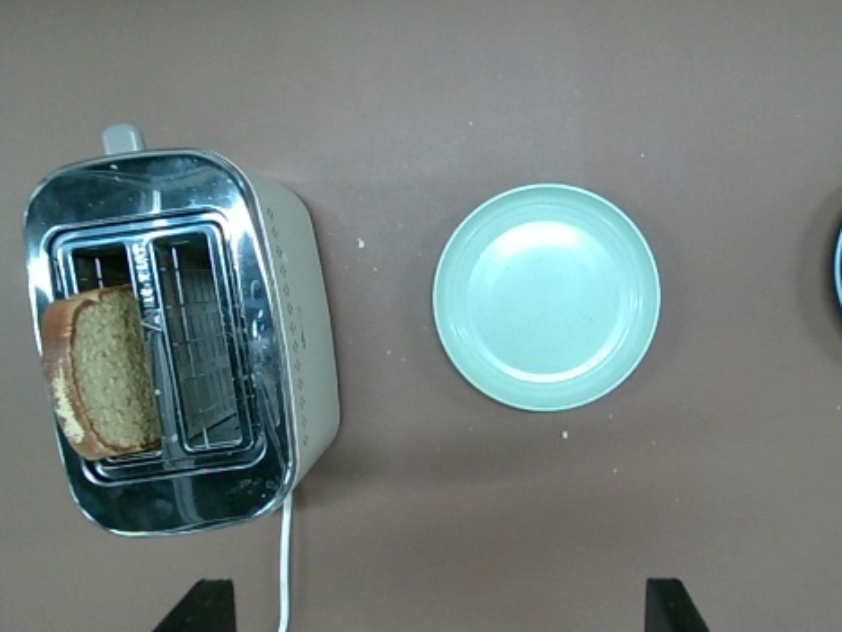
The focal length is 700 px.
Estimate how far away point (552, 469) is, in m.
0.643
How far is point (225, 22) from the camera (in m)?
0.602
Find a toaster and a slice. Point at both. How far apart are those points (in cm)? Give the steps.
Toaster: at (212, 243), depth: about 43.6 cm
Slice: at (96, 367), depth: about 41.7 cm
Gap in the image plane: about 10.0 cm
Depth gap = 43.6 - 41.7 = 1.9 cm
Distance = sqrt(gap in the image plane^2 + depth gap^2) = sqrt(10.0^2 + 1.9^2) = 10.2 cm
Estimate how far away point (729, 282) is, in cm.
63.4
